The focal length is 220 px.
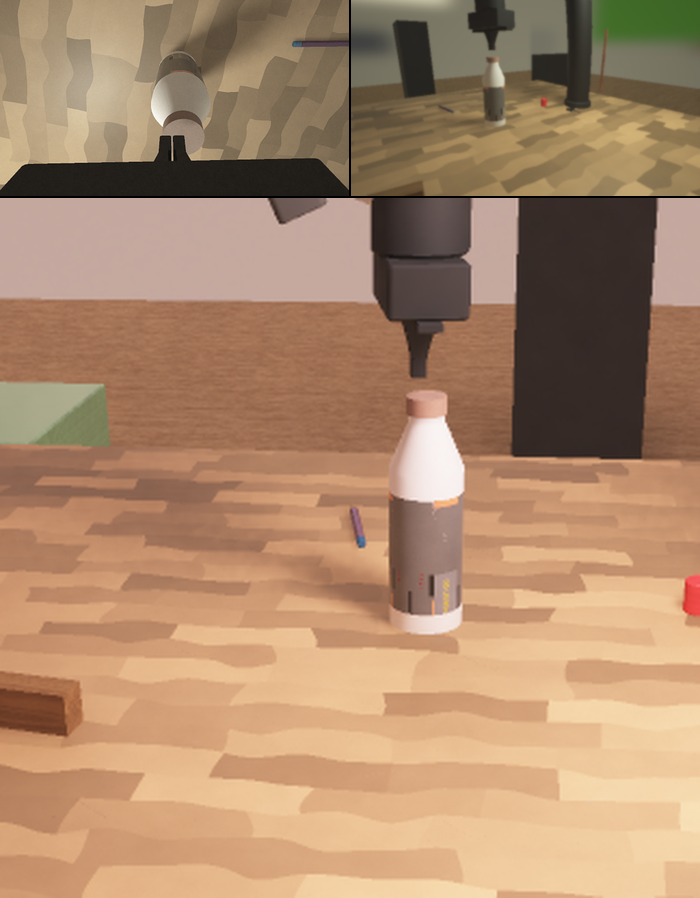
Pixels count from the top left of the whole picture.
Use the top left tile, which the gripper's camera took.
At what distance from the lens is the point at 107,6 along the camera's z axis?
0.282 meters

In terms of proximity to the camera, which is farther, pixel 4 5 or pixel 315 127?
pixel 315 127

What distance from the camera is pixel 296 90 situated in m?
0.328

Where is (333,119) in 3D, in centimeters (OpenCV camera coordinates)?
(25.4, 3.5, 34.8)

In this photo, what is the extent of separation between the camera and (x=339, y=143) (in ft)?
1.198

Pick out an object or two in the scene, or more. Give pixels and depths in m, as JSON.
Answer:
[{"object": "pencil", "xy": [320, 44], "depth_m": 0.294}, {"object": "bottle", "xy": [181, 100], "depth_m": 0.172}]

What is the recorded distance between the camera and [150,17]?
28.8cm

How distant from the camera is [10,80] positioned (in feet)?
1.050

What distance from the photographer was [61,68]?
0.313 meters

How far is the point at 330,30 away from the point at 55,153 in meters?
0.459

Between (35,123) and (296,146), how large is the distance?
1.406ft

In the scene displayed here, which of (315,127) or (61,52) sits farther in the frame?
(315,127)

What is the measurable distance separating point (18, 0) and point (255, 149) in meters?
0.407

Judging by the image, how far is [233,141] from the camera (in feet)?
1.191

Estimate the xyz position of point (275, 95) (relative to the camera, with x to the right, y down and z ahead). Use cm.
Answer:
(15.3, -0.3, 33.2)

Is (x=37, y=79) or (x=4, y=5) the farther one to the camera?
(x=37, y=79)

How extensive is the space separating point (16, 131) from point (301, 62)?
0.452 meters

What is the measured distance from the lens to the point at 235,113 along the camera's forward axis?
0.343 meters
